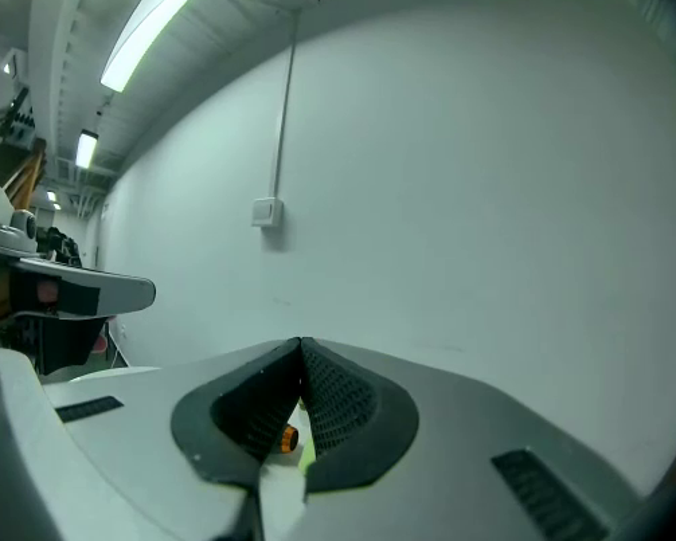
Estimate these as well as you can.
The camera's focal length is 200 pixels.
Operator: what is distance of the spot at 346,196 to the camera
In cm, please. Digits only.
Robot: 50.1
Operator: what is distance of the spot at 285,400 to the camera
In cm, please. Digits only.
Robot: 9.8
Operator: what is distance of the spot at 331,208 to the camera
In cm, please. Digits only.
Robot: 51.6
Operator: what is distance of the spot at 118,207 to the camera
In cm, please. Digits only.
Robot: 147.5
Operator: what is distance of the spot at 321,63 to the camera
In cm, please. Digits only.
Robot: 52.2
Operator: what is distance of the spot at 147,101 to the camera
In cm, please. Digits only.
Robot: 94.9
